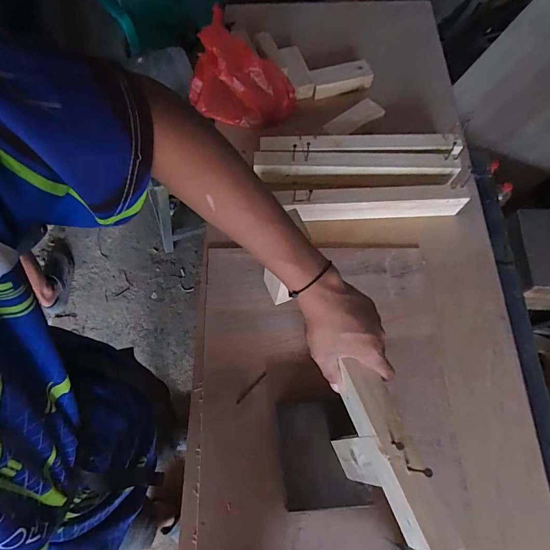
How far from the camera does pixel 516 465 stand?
0.620m

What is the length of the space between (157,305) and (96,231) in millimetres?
514

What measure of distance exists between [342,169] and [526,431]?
0.595 metres

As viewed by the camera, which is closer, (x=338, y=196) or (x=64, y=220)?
(x=64, y=220)

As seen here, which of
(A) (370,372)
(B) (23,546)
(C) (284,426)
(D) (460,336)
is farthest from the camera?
(D) (460,336)

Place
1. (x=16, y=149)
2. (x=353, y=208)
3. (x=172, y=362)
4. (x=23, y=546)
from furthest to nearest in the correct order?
(x=172, y=362) > (x=353, y=208) > (x=23, y=546) > (x=16, y=149)

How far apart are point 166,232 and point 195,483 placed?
1.160 m

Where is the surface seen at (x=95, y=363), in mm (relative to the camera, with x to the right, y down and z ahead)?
(-231, 113, 420)

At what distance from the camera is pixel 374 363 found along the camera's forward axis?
413 millimetres

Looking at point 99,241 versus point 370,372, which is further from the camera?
point 99,241

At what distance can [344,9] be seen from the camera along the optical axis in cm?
117.5

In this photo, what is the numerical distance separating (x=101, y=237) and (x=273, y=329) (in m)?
1.358

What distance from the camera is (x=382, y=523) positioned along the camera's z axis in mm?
529

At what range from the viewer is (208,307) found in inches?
27.57

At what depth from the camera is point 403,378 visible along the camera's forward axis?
2.190ft

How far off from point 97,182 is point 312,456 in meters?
0.508

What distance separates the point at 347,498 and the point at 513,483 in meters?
0.283

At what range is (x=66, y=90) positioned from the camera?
24.3cm

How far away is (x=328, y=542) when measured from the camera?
53.1cm

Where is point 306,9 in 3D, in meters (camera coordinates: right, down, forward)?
(0.077, -0.782, 1.174)

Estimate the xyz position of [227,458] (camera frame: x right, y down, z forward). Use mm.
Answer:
(-84, 313, 574)

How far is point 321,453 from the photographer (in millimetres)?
564

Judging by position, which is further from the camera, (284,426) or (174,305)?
(174,305)
